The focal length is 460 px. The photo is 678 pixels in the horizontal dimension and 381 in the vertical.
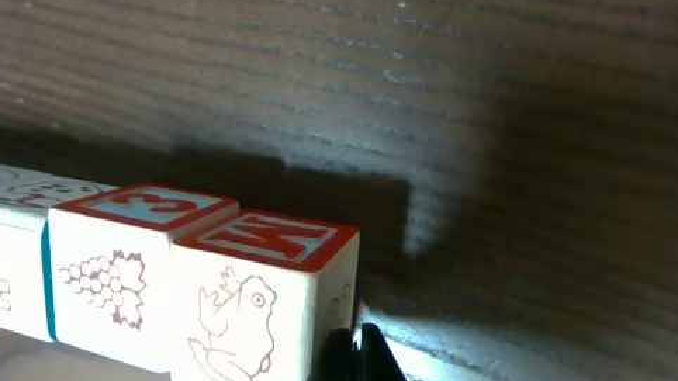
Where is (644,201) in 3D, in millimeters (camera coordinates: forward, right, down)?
(86, 58, 2)

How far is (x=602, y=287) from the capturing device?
0.09m

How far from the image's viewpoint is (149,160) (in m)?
0.12

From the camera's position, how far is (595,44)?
84 mm

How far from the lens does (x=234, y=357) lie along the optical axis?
0.271 ft

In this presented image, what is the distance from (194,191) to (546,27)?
85 millimetres

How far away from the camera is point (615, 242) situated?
89 millimetres

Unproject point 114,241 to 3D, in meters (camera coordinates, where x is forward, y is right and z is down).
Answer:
(0.088, -0.043, 0.010)

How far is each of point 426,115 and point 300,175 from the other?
1.25 inches

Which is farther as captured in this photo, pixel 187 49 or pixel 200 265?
pixel 187 49

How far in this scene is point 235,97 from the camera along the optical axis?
0.352 feet

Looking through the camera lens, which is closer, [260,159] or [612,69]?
[612,69]

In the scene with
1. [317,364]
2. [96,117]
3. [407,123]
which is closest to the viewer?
[317,364]

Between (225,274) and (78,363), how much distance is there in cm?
9.5

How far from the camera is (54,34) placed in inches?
4.70

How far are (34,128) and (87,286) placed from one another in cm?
6.2

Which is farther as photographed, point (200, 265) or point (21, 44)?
point (21, 44)

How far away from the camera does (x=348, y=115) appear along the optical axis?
100 mm

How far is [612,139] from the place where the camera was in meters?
0.09

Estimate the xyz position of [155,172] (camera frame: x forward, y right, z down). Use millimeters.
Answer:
(118, -47, -5)

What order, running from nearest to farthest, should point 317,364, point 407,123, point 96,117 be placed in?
point 317,364 < point 407,123 < point 96,117

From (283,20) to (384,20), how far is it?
0.02 metres

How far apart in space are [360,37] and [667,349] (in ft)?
0.29
